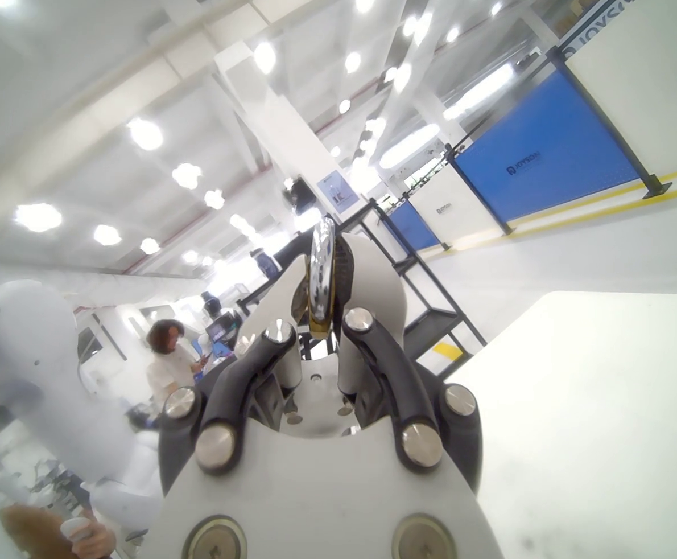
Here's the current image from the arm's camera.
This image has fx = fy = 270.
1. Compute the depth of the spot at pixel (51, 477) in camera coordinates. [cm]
Around 208.3 centimetres
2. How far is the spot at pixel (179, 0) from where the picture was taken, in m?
Around 2.247 metres
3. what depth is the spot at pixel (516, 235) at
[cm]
Around 277.6 centimetres
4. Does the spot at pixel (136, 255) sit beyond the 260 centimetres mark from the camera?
Yes
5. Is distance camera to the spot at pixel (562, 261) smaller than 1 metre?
No
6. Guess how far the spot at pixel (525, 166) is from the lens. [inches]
Around 91.8 inches
